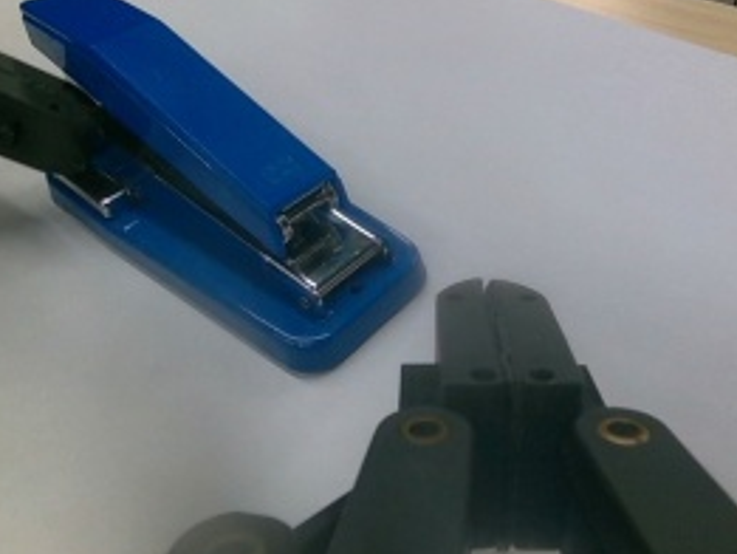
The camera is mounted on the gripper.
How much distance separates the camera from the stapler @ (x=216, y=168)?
Roughly 15.7 centimeters
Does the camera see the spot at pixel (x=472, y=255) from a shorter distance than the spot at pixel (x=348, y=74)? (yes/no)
Yes
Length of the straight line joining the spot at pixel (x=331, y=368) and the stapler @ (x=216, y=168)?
Roughly 5.8 centimeters
